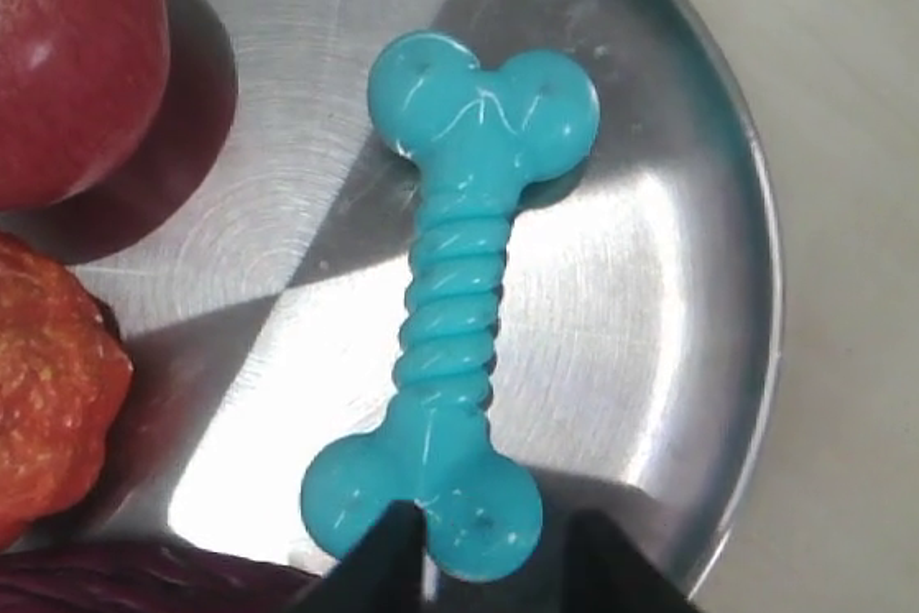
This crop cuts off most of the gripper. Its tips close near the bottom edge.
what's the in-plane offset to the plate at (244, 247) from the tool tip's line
left: 2.5 inches, then up: 1.0 inches
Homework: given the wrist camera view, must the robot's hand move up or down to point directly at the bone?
up
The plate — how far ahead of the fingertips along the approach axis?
about 4.6 inches
